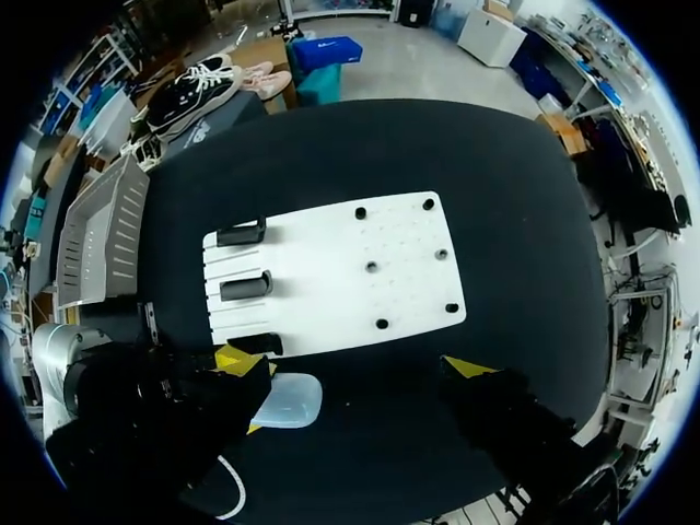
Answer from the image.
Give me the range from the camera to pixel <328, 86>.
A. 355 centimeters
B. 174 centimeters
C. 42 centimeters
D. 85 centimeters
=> D
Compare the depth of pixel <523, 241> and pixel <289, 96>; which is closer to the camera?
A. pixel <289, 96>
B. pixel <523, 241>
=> B
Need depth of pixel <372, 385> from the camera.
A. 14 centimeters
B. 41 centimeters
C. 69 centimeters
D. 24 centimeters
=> D
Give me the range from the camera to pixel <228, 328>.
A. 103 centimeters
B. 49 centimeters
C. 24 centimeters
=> C
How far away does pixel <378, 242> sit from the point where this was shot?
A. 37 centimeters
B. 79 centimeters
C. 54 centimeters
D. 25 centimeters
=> D
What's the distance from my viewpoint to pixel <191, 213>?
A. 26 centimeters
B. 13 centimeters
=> A
